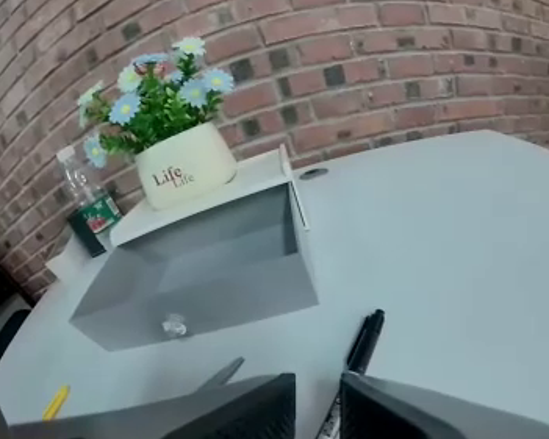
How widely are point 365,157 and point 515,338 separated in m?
0.433

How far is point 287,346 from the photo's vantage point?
0.511ft

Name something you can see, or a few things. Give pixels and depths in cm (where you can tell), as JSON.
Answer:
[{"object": "box", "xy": [207, 274]}, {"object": "flower pot", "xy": [191, 164], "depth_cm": 28.3}, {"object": "black pen", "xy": [358, 342], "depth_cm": 12.9}]

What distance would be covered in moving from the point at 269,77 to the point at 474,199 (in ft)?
1.433

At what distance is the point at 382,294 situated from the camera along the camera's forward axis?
0.539ft

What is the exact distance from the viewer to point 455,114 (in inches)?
18.82

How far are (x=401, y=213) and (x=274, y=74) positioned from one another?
390 mm

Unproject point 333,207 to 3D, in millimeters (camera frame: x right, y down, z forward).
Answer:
(81, -18, 318)

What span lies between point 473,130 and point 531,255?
544 mm

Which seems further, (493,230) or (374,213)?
(374,213)

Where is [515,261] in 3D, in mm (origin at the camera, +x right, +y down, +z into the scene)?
(201, 28, 134)

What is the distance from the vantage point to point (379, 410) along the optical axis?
59 mm

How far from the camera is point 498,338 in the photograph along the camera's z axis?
9.5 cm

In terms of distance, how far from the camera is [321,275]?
0.682ft

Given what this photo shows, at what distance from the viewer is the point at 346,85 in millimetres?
470

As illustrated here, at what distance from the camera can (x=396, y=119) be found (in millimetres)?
496

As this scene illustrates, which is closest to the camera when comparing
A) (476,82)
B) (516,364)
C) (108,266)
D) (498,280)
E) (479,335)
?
(516,364)

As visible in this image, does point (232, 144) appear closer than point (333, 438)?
No
